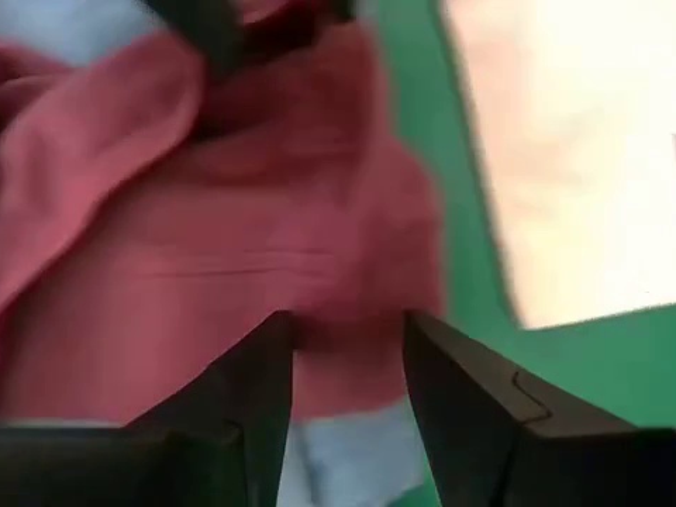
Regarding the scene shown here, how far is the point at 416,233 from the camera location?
114mm

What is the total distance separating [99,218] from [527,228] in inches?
5.62

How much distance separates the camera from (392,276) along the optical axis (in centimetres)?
11.3

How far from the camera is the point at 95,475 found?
0.112 feet

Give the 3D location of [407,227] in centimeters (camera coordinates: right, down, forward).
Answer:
(1.7, -0.6, 11.3)

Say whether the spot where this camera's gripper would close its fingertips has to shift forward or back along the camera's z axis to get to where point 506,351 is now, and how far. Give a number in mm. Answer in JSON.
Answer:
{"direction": "forward", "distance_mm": 67}

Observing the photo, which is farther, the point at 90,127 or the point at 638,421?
the point at 638,421

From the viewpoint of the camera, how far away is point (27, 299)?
11.3 centimetres

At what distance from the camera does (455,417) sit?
0.269 feet

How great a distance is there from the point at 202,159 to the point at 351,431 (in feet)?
0.282

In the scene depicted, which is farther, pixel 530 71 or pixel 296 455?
pixel 530 71

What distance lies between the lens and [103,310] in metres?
0.116

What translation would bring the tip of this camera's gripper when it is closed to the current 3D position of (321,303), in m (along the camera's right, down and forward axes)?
(-0.008, -0.006, 0.003)

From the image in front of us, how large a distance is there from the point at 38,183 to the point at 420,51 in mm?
135

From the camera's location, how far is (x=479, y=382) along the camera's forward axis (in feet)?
0.236

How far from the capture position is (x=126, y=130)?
0.105 m

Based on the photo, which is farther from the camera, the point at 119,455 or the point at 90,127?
the point at 90,127

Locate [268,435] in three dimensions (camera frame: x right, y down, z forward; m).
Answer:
(-0.011, 0.028, 0.070)

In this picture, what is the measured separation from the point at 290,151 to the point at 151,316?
2.21 inches

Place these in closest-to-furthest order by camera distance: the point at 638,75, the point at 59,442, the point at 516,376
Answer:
1. the point at 59,442
2. the point at 516,376
3. the point at 638,75

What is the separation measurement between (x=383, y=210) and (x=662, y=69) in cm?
12.1

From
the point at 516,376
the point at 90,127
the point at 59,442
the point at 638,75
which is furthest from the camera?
the point at 638,75

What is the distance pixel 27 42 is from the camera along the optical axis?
12.9 centimetres

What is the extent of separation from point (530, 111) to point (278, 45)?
0.098 meters

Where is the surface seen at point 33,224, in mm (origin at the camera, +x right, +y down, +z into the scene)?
(-74, -7, 107)

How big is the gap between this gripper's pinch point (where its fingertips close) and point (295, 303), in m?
0.016

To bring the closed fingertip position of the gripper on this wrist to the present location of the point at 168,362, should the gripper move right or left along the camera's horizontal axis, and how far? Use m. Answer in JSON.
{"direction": "left", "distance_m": 0.048}
